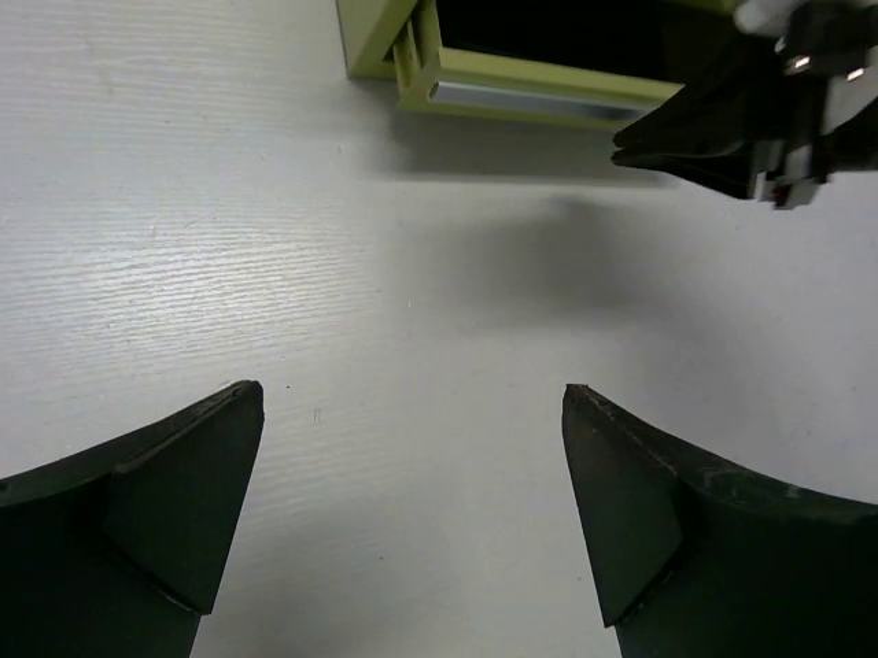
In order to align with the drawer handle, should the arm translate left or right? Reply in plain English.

My answer: right.

